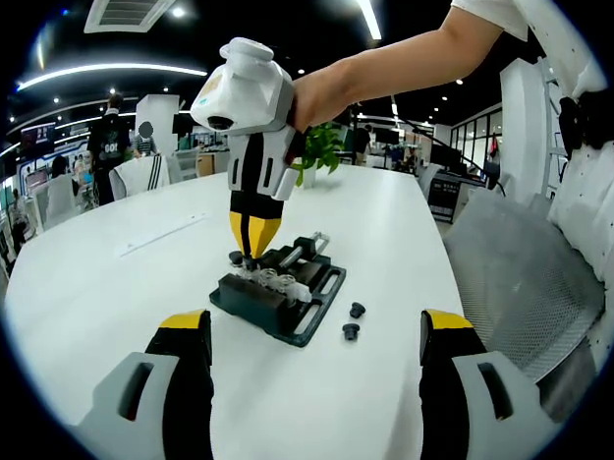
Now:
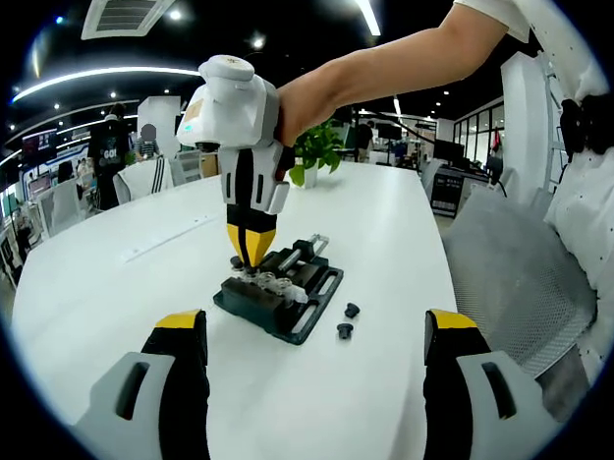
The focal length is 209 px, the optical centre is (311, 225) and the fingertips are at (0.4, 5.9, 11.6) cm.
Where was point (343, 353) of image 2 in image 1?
[348, 354]
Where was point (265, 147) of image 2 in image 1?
[277, 130]
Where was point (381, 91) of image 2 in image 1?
[388, 89]
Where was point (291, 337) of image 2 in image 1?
[293, 338]
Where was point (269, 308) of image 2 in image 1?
[271, 306]
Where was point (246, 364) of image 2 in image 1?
[245, 366]
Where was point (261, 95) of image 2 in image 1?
[278, 77]
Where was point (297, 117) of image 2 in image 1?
[310, 104]
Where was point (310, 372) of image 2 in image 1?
[315, 375]
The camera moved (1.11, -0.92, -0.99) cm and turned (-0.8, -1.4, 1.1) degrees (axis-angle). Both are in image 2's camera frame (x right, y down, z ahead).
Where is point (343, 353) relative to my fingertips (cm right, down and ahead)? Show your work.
In image 1: (348, 354)
Lens distortion: too large to triangulate
Depth by eye ≈ 19.1 cm
Right of the camera ≈ 3.4 cm
Down from the camera ≈ 13.7 cm
From the fingertips = (right, down, depth) - fingertips = (3.4, 13.7, 19.1) - (0.4, 5.9, 11.6) = (3.0, 7.8, 7.5) cm
Is that point where the fingertips would close? no
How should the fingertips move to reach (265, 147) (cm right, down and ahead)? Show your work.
In image 1: (277, 130)
Lens distortion: too large to triangulate
Depth by eye ≈ 17.5 cm
Right of the camera ≈ -4.1 cm
Down from the camera ≈ -6.9 cm
From the fingertips = (right, down, depth) - fingertips = (-4.1, -6.9, 17.5) - (0.4, 5.9, 11.6) = (-4.5, -12.8, 5.9) cm
Is that point where the fingertips would close? no
